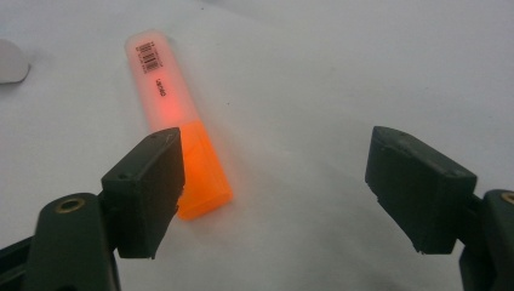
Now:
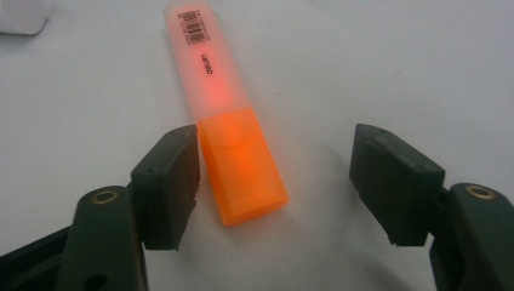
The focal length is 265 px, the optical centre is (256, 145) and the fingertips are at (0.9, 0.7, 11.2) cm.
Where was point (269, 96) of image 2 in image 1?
[220, 106]
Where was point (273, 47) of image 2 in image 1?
[223, 63]
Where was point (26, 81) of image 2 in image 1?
[16, 123]
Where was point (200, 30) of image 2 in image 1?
[154, 59]
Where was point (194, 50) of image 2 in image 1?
[150, 77]
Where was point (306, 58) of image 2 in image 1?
[252, 69]
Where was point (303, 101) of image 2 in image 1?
[251, 107]
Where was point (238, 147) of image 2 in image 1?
[188, 154]
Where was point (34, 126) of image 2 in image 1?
[26, 159]
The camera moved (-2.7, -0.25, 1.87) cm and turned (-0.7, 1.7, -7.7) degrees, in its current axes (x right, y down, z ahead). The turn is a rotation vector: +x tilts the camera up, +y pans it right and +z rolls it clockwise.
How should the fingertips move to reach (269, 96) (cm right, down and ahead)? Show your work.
Match in image 1: (220, 106)
Lens distortion: small
Without the rotation = (220, 106) rotated by (0.7, -1.7, 7.7) degrees = (218, 97)
Parallax in x = 218 - 269 = -51 px
Pixels from centre = 218 - 256 = -38 px
Depth = (focal length · move right - pixels from centre · move ahead) / parallax = (265 · (-2.7) - (-38) · 1.87) / (-51) = (-715.5 - (-71.06)) / (-51) = -644.44 / (-51) = 12.6 cm
Right of the camera = (x - centre x) · depth / focal length = (269 - 256) · 12.6 / 265 = 0.6 cm
Down from the camera = (y - centre y) · depth / focal length = (96 - 145) · 12.6 / 265 = -2.3 cm
Offset = (right, down, depth) - fingertips = (0.6, -2.3, 12.6) - (0.9, 0.7, 11.2) = (-0.3, -3.0, 1.4) cm
Would the fingertips close on that exact spot? no
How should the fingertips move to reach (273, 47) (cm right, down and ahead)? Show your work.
Match in image 1: (223, 63)
Lens distortion: small
Without the rotation = (223, 63) rotated by (0.7, -1.7, 7.7) degrees = (226, 55)
Parallax in x = 226 - 273 = -47 px
Pixels from centre = 226 - 256 = -30 px
Depth = (focal length · move right - pixels from centre · move ahead) / parallax = (265 · (-2.7) - (-30) · 1.87) / (-47) = (-715.5 - (-56.1)) / (-47) = -659.4 / (-47) = 14.0 cm
Right of the camera = (x - centre x) · depth / focal length = (273 - 256) · 14.0 / 265 = 0.9 cm
Down from the camera = (y - centre y) · depth / focal length = (47 - 145) · 14.0 / 265 = -5.2 cm
Offset = (right, down, depth) - fingertips = (0.9, -5.2, 14.0) - (0.9, 0.7, 11.2) = (0.0, -5.9, 2.8) cm
Would the fingertips close on that exact spot? no
